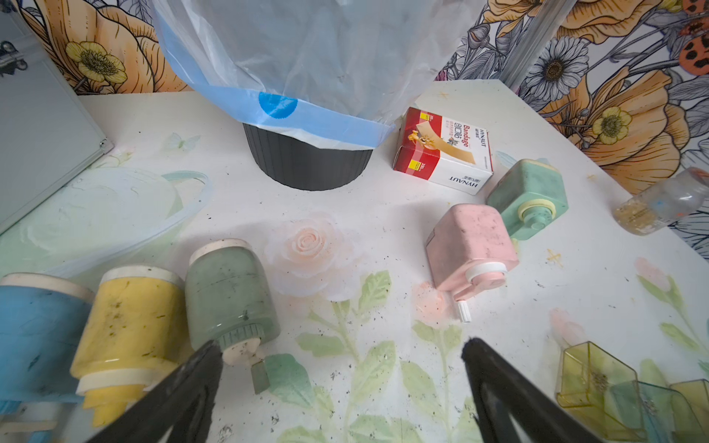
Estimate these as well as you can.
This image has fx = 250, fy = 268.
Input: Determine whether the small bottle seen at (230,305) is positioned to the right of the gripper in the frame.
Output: no
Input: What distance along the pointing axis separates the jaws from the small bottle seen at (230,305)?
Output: 60 mm
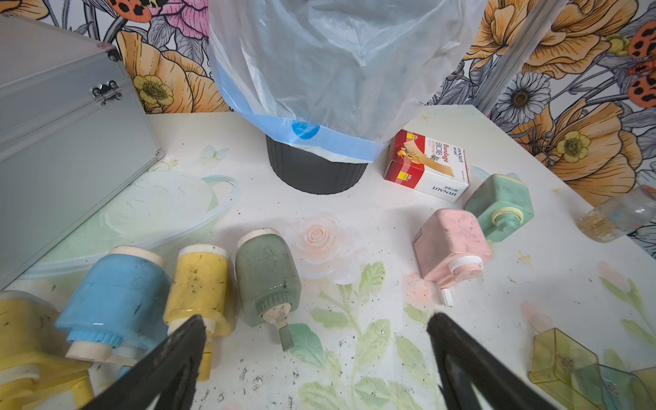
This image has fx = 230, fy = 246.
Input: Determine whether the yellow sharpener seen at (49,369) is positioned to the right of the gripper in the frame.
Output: no
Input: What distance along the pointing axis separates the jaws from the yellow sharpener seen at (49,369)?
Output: 37 mm
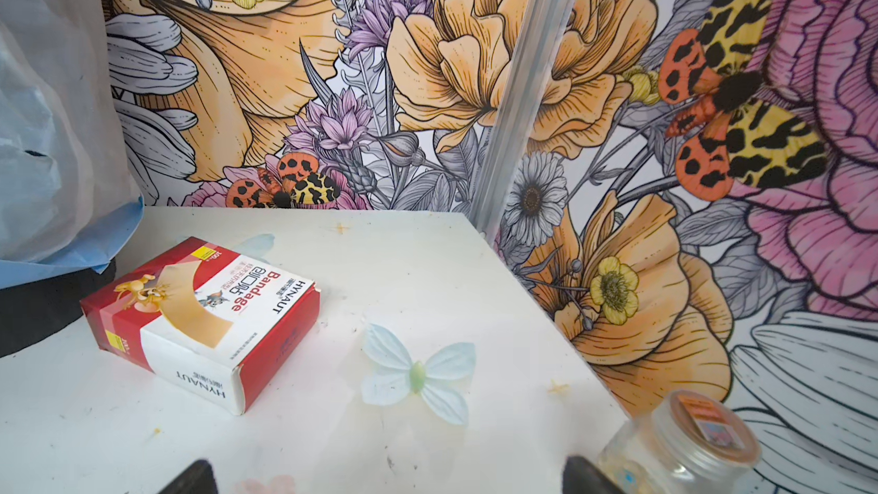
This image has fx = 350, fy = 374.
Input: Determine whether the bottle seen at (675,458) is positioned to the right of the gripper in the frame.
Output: yes
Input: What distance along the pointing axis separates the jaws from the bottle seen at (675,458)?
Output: 54 mm
